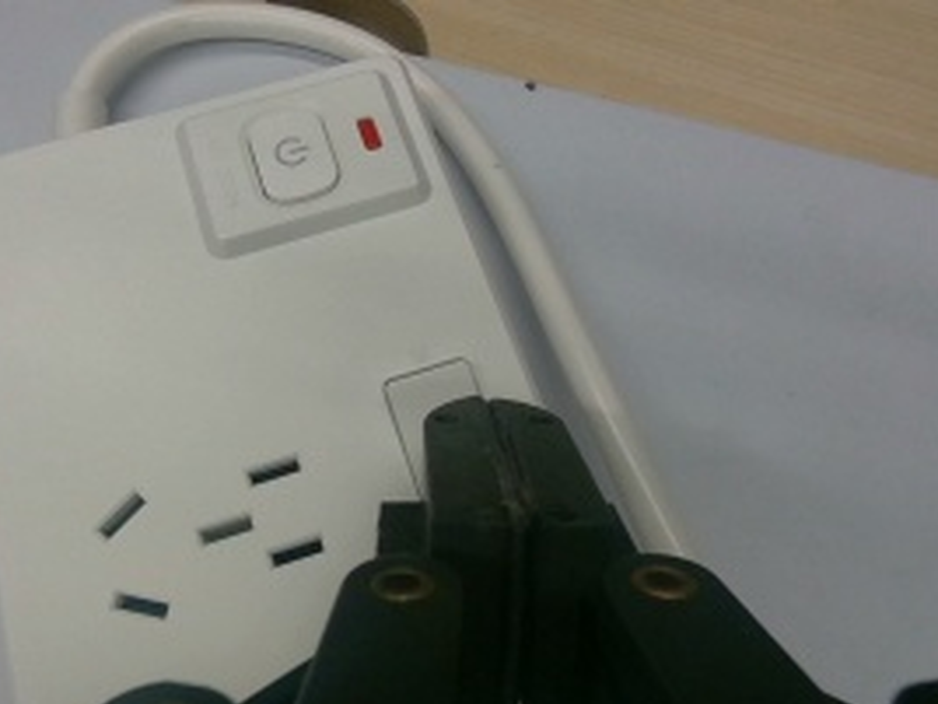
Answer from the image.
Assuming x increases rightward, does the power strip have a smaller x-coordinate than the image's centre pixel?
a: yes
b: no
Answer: a
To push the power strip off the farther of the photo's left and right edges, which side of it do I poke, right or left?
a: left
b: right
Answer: a
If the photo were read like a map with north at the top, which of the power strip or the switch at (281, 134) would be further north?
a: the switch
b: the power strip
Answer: a
